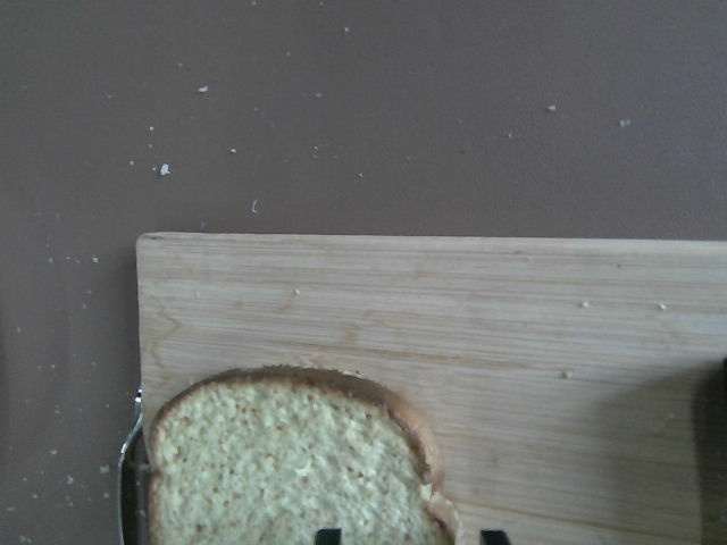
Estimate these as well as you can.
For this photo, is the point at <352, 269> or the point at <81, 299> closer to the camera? point at <352, 269>
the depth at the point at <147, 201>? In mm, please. 224
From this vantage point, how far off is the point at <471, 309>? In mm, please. 168
